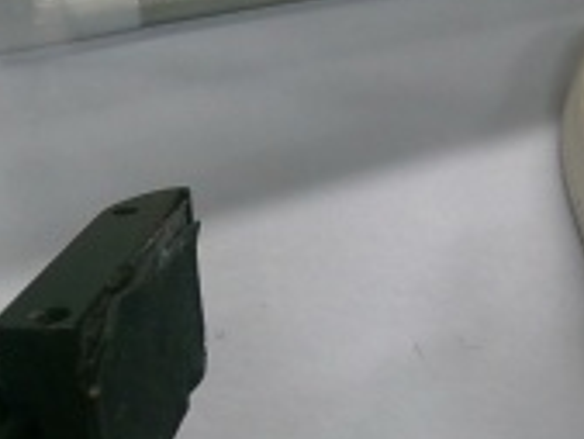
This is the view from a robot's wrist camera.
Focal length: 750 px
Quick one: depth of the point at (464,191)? 7.4 inches
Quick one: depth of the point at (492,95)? 8.1 inches
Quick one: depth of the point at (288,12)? 8.4 inches
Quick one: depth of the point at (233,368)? 6.1 inches
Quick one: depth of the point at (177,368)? 3.8 inches
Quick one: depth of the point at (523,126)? 7.9 inches
